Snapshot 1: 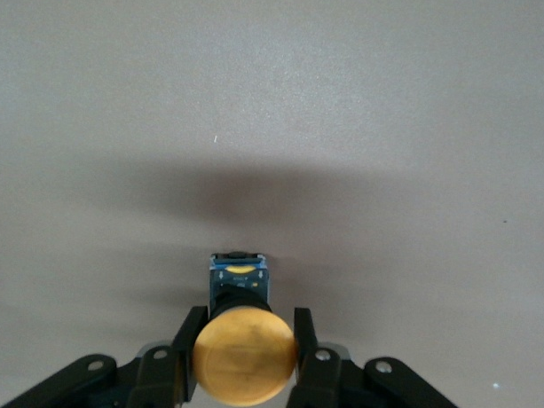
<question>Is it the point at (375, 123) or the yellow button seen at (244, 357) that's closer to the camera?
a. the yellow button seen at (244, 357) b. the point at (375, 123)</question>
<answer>a.</answer>
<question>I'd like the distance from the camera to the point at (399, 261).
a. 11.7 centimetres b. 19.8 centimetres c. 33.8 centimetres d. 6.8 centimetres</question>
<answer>b.</answer>
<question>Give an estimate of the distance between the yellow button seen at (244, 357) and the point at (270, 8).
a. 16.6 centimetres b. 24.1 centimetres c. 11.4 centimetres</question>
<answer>a.</answer>
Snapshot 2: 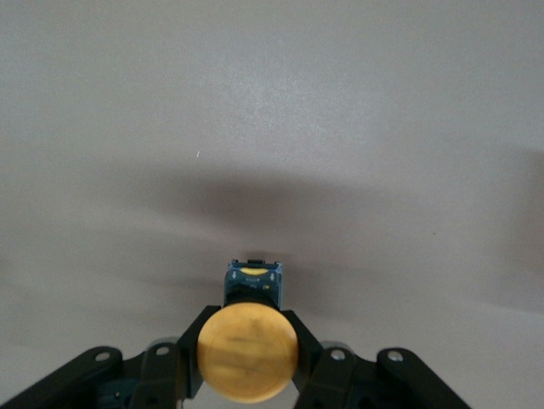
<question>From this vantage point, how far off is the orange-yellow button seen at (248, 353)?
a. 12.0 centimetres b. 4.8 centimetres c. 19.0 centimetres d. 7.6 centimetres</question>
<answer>a.</answer>
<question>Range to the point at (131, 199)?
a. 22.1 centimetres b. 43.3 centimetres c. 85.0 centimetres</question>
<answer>a.</answer>
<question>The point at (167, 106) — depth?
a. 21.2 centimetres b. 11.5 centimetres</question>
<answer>a.</answer>
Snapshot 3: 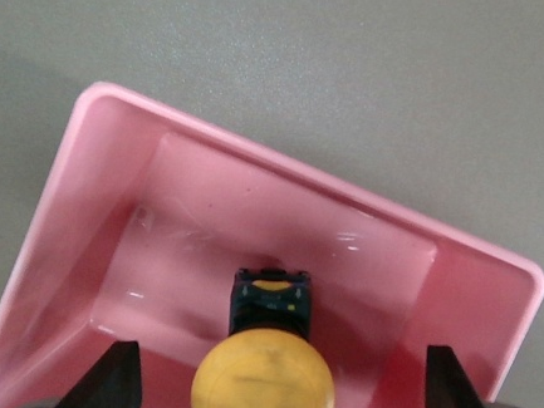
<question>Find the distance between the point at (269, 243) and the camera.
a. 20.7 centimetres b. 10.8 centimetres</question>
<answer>a.</answer>
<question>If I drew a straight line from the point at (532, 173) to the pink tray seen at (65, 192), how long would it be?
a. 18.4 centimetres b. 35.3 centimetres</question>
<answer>a.</answer>
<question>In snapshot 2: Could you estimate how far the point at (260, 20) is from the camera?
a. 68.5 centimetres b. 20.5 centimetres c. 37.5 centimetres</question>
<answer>b.</answer>
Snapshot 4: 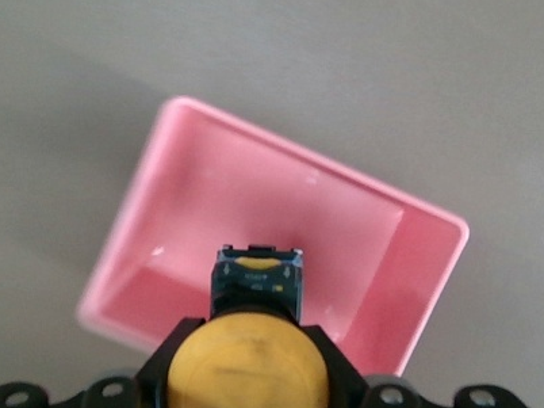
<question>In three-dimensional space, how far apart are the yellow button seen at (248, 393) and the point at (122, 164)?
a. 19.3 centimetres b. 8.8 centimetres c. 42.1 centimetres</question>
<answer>a.</answer>
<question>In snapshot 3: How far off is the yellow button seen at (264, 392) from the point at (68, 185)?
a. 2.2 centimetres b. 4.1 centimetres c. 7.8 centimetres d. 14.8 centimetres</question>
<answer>c.</answer>
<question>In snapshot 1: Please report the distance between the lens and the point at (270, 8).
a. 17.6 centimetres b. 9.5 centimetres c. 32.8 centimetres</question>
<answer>a.</answer>
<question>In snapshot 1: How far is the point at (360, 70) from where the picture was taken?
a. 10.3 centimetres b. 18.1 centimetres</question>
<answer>b.</answer>
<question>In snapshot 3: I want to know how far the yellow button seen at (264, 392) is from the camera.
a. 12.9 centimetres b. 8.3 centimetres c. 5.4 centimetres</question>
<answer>a.</answer>
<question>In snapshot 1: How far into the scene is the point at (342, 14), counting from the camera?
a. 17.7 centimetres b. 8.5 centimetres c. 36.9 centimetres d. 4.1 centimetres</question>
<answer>a.</answer>
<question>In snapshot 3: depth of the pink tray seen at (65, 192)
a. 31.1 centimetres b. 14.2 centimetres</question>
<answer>b.</answer>
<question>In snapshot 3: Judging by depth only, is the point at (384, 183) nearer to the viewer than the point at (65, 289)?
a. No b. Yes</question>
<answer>a.</answer>
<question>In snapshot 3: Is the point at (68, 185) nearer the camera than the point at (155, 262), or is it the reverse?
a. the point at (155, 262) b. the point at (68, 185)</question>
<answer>b.</answer>
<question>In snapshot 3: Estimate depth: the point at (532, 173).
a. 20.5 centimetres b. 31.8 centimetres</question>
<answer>a.</answer>
